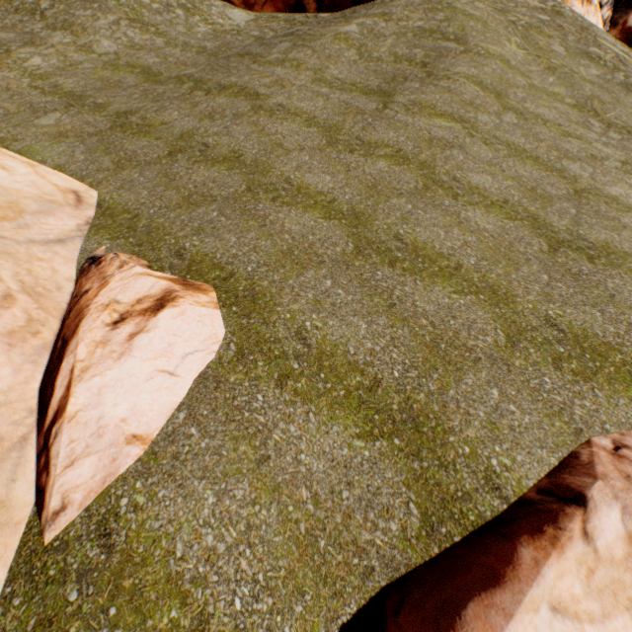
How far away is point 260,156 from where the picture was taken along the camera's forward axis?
8.17 meters

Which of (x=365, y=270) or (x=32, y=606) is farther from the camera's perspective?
(x=365, y=270)

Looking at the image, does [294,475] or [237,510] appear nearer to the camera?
[237,510]

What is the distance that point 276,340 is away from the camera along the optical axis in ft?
15.3

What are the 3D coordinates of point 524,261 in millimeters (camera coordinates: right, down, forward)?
(4213, -1106, 6375)

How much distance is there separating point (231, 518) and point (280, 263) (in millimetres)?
3929

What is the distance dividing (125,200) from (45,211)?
1.49 m

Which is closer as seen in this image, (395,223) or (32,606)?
(32,606)

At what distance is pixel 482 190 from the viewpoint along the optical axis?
25.7ft

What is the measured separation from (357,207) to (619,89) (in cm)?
1659

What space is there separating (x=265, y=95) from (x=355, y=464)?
11549mm

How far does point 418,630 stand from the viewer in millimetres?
2670

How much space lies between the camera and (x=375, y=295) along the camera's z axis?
17.7 feet

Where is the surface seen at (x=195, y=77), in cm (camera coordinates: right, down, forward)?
(-457, -901, 1195)

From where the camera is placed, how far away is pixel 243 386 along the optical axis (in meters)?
4.17

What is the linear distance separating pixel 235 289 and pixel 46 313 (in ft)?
9.58

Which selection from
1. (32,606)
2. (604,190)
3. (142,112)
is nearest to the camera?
(32,606)

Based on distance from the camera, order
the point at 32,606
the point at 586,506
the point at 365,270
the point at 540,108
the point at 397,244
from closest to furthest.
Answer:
the point at 32,606 < the point at 586,506 < the point at 365,270 < the point at 397,244 < the point at 540,108

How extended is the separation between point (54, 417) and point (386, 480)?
4009 millimetres

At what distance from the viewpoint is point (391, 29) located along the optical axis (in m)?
14.3

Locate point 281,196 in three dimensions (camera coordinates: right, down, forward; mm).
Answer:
(-763, -2687, 7078)

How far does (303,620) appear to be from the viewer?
298 cm

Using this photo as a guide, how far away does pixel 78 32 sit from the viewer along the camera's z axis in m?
15.0
